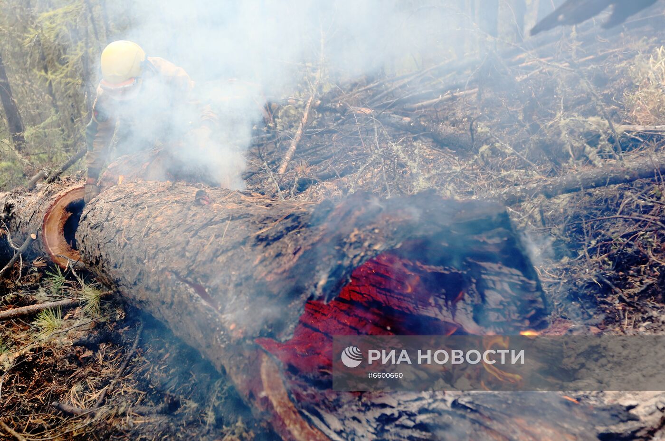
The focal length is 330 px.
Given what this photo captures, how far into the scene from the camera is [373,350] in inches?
69.0

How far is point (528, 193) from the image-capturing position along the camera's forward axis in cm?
316

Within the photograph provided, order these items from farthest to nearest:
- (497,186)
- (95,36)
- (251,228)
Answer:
1. (95,36)
2. (497,186)
3. (251,228)

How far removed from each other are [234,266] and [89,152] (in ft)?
10.5

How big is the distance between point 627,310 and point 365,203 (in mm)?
2009

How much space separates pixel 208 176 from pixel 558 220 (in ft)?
12.7

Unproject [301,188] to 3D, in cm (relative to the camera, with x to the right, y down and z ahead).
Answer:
(-42, -44, 448)

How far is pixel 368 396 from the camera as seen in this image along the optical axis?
155 cm

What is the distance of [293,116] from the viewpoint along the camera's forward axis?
569cm

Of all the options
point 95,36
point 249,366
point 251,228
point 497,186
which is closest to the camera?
point 249,366

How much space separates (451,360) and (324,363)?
0.66 m

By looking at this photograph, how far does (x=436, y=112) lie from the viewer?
524cm

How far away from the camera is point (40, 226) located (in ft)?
11.5

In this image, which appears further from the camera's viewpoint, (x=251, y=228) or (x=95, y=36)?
(x=95, y=36)

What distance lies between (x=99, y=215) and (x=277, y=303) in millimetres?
2125

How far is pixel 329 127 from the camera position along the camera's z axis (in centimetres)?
528

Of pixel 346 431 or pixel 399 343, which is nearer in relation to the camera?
pixel 346 431

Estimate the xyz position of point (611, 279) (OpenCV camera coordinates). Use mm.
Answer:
(2162, 456, 2523)

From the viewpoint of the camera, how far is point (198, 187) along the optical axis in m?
2.93

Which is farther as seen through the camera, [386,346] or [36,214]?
[36,214]

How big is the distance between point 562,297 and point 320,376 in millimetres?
2096

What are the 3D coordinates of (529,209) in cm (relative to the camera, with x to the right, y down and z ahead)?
(199, -11, 329)

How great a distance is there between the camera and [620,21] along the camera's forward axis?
5438 millimetres
